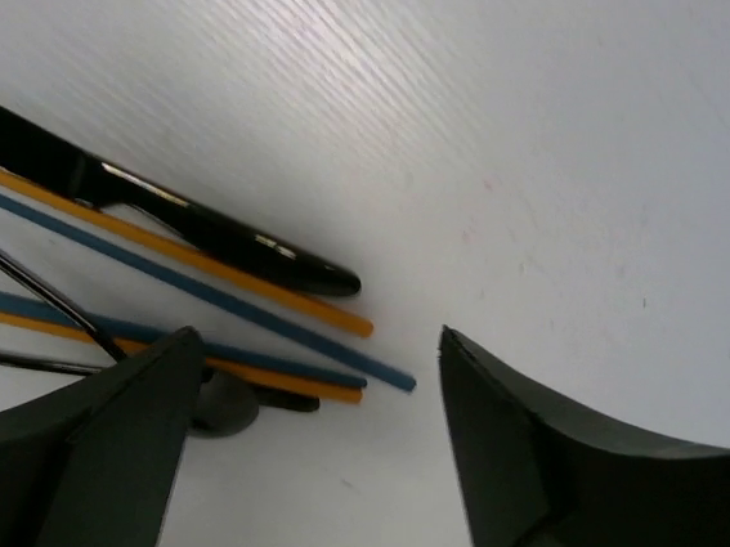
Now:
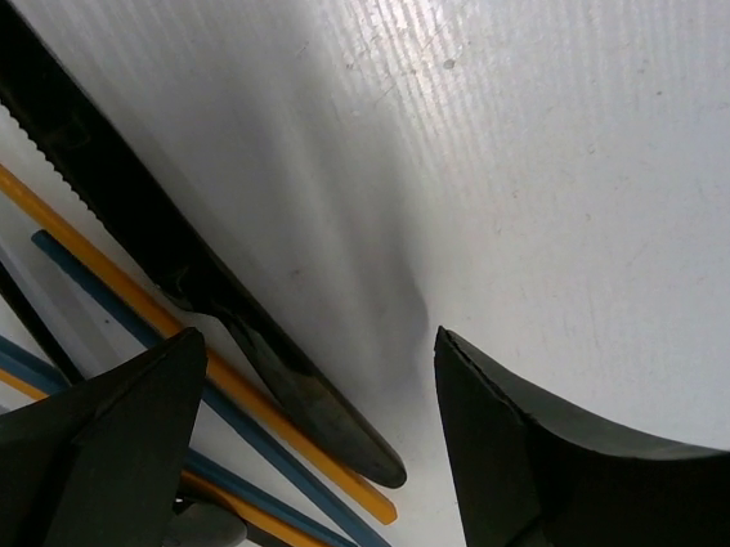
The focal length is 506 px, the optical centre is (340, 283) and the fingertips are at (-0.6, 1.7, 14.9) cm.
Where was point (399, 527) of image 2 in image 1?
[382, 338]
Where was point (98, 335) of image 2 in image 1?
[52, 256]
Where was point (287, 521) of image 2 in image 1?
[289, 372]
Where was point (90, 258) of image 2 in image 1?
[27, 190]
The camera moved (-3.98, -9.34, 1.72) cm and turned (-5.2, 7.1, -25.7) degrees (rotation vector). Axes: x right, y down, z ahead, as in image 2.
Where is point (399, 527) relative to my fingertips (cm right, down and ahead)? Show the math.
In image 1: (382, 338)
Lens distortion: small
Corrected for the turn = (382, 338) rotated by (5.2, -7.1, 25.7) degrees = (303, 292)
Parallax in y = 292 − 527 = -235 px
Pixels from centre = 292 − 283 = 9 px
Depth = (focal length × move down − pixels from centre × move ahead) ÷ parallax = (506 × (-9.34) − 9 × 1.72) ÷ (-235) = (-4726.04 − 15.48) ÷ (-235) = -4741.52 ÷ (-235) = 20.2 cm
Right of the camera = (x − centre x) × depth ÷ focal length = (399 − 340) × 20.2 ÷ 506 = 2.4 cm
Down from the camera = (y − centre y) × depth ÷ focal length = (527 − 283) × 20.2 ÷ 506 = 9.7 cm
From the fingertips = (right, down, depth) − fingertips = (2.4, 9.7, 20.2) − (-0.6, 1.7, 14.9) = (3.0, 8.0, 5.3) cm
Between the fingers? no
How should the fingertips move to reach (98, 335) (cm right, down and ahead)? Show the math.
In image 1: (52, 256)
Lens distortion: small
Corrected for the turn = (52, 256) rotated by (5.2, -7.1, 25.7) degrees = (13, 57)
Parallax in y = 57 − 335 = -278 px
Pixels from centre = 57 − 283 = -226 px
Depth = (focal length × move down − pixels from centre × move ahead) ÷ parallax = (506 × (-9.34) − (-226) × 1.72) ÷ (-278) = (-4726.04 − (-388.72)) ÷ (-278) = -4337.32 ÷ (-278) = 15.6 cm
Right of the camera = (x − centre x) × depth ÷ focal length = (98 − 340) × 15.6 ÷ 506 = -7.5 cm
Down from the camera = (y − centre y) × depth ÷ focal length = (335 − 283) × 15.6 ÷ 506 = 1.6 cm
From the fingertips = (right, down, depth) − fingertips = (-7.5, 1.6, 15.6) − (-0.6, 1.7, 14.9) = (-6.9, -0.1, 0.7) cm
Between the fingers? no
